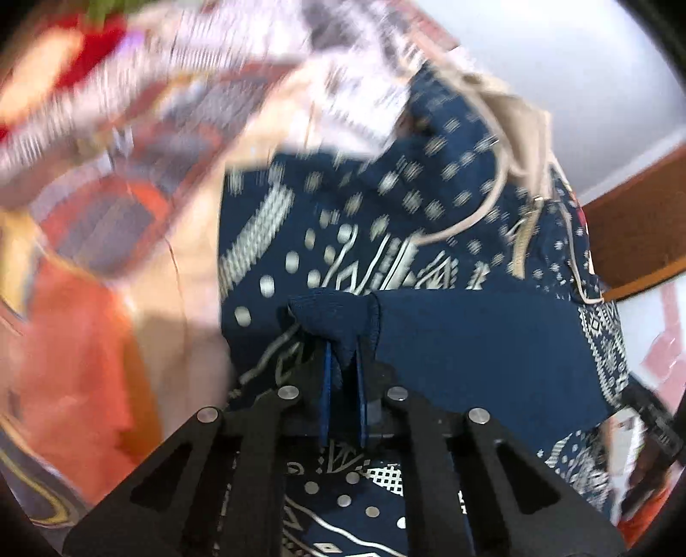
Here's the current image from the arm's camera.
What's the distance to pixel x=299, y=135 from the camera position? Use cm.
16.3 cm

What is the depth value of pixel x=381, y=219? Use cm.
17.1 cm

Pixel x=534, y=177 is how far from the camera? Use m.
0.168 m

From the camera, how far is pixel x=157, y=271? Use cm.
11.1 cm

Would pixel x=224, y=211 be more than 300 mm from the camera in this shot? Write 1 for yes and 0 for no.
0

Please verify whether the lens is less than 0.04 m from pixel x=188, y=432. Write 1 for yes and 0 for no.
0

